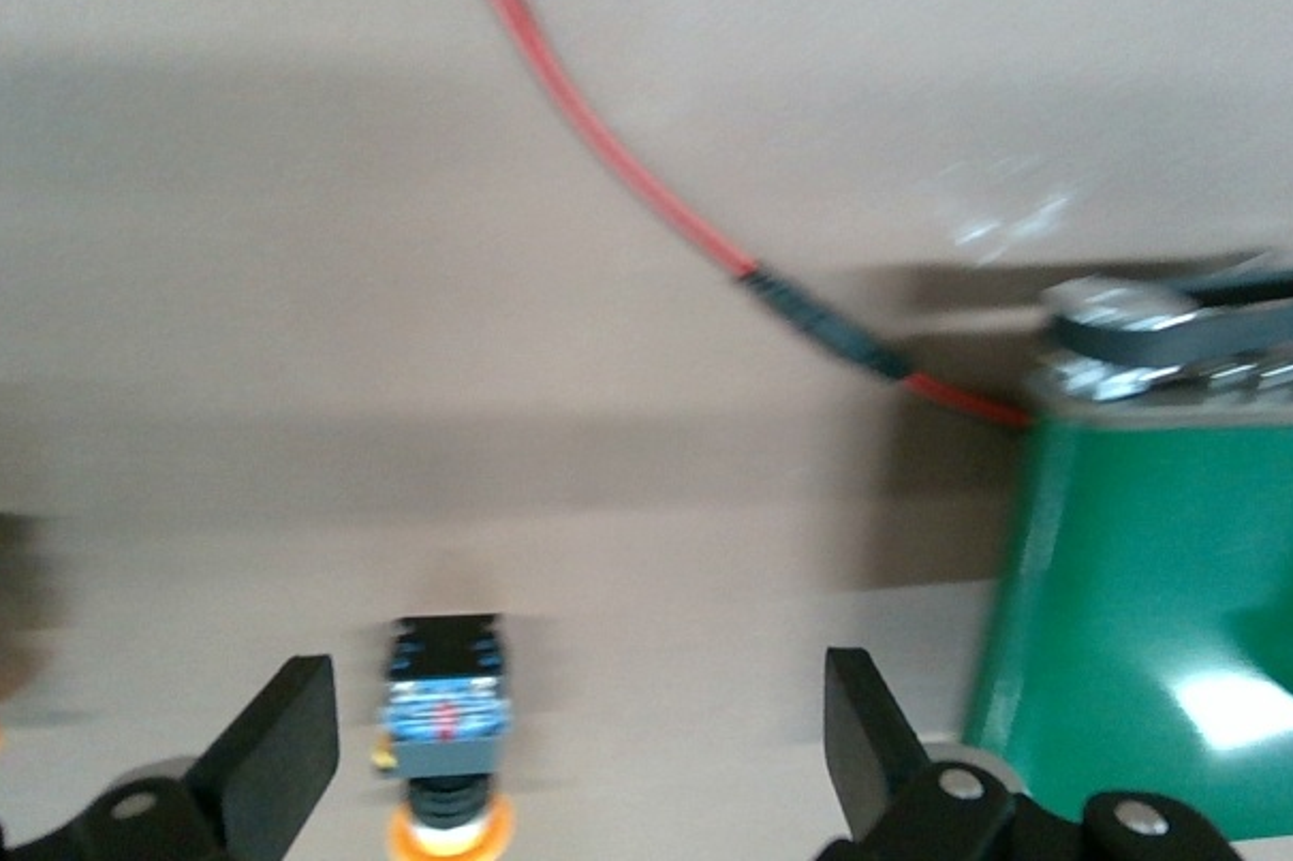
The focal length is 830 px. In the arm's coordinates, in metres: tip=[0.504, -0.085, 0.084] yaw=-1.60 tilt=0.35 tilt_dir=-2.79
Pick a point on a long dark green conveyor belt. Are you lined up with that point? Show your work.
Long dark green conveyor belt: pixel (1165, 650)
Where the gripper would land: (559, 442)
Offset right in the picture: about 0.158 m
Offset up in the picture: about -0.042 m
Picture right, in the arm's axes = (cos(yaw), sin(yaw)) = (cos(-1.60), sin(-1.60)) = (-0.029, -1.000)
Picture up, in the arm's axes = (-sin(yaw), cos(yaw)) = (1.000, -0.029)
Move = offset right * picture right + offset up * picture up = 0.158 * (-0.029, -1.000) + (-0.042) * (1.000, -0.029) = (-0.047, -0.157) m
New position = tip + move = (0.504, -0.085) + (-0.047, -0.157) = (0.457, -0.242) m
Length of the move = sqrt((-0.047)^2 + (-0.157)^2) = 0.164 m
Lined up (within 0.02 m)? 0.164 >= 0.02, so no
